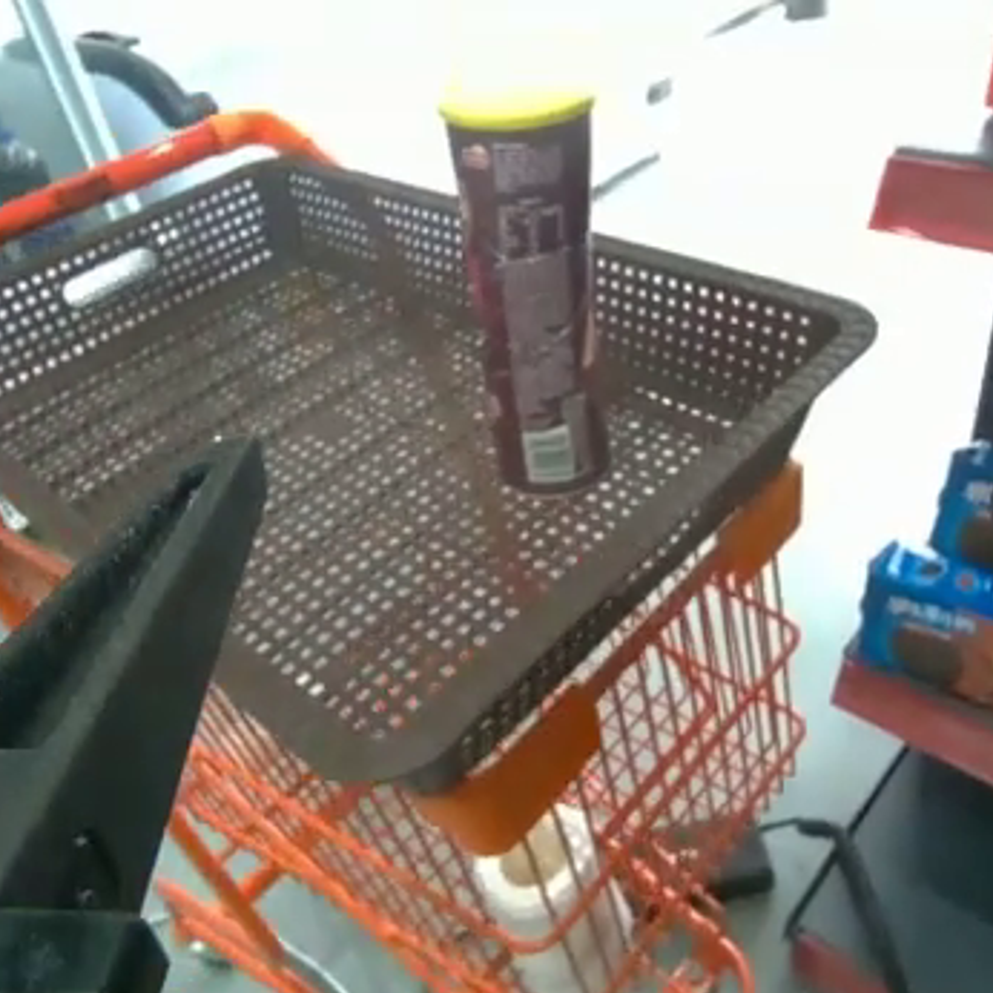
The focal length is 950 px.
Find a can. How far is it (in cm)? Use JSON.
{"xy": [518, 133], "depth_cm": 37.6}
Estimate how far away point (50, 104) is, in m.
1.316
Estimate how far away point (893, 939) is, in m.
1.094
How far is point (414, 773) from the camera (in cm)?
33.1
